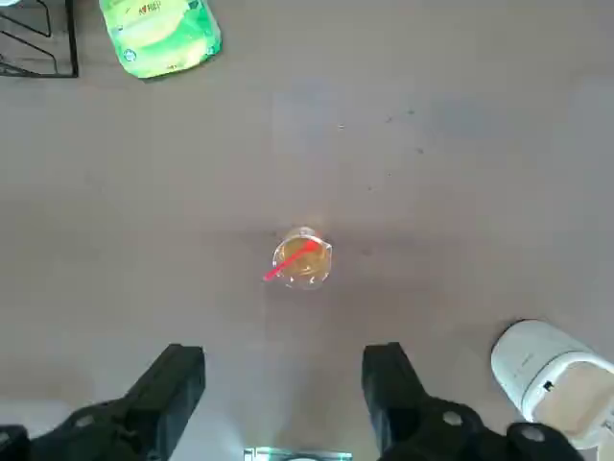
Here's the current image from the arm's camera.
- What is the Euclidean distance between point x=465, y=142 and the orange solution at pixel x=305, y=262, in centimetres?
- 30.1 cm
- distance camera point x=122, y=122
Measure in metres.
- 0.563 m
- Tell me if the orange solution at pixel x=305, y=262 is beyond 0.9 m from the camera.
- no
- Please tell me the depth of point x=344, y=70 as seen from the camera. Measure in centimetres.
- 53.9 cm
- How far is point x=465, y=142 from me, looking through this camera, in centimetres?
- 55.5 cm
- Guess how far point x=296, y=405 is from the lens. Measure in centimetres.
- 65.4 cm
